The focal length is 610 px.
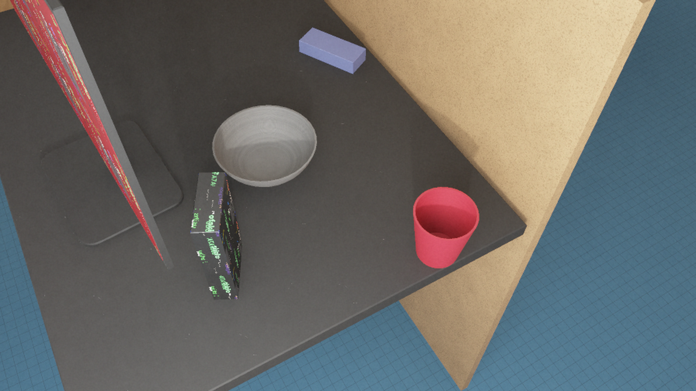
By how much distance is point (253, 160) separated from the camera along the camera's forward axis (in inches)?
40.10

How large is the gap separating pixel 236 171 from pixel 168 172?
0.366 feet

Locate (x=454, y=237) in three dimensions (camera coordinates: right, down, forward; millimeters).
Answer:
(161, 63, 922)

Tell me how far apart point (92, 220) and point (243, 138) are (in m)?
0.272

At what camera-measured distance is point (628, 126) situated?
2.121 m

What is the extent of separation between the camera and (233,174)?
93.6 cm

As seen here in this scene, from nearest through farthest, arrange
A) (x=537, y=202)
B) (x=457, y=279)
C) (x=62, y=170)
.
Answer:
(x=537, y=202), (x=62, y=170), (x=457, y=279)

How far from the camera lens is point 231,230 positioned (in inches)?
32.26

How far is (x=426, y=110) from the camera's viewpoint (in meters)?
1.121

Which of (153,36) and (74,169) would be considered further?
(153,36)

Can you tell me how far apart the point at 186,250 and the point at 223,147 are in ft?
0.613

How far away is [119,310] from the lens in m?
0.856

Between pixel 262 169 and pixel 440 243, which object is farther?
pixel 262 169

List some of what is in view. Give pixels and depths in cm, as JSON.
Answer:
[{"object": "block", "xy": [332, 50], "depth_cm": 115.3}, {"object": "bowl", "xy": [264, 145], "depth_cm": 103.9}, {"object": "cup", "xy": [443, 222], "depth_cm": 91.9}, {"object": "box", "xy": [217, 235], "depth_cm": 73.5}]

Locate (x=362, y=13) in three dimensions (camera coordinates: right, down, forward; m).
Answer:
(0.028, -0.357, 1.194)

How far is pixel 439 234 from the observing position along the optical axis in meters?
0.934

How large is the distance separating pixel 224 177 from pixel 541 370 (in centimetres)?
115.0

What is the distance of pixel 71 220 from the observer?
36.78 inches
